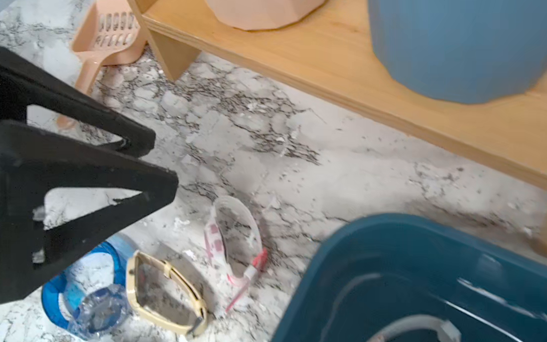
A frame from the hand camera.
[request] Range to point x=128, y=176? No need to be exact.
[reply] The camera is separated from point x=128, y=176 by 128 mm.
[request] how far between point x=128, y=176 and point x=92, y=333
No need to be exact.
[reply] Point x=128, y=176 and point x=92, y=333 are 161 mm apart.
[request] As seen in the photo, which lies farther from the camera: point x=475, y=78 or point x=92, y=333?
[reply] Between point x=475, y=78 and point x=92, y=333, the one lying at greater depth is point x=92, y=333.
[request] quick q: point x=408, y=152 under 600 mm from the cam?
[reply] Yep.
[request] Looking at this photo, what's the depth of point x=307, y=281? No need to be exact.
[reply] The range from the camera to point x=307, y=281 is 178 mm.
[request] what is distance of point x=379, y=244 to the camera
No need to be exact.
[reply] In this image, the depth of point x=379, y=244 is roughly 204 mm.
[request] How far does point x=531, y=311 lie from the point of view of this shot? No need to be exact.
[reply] The distance from the camera to point x=531, y=311 is 189 mm.
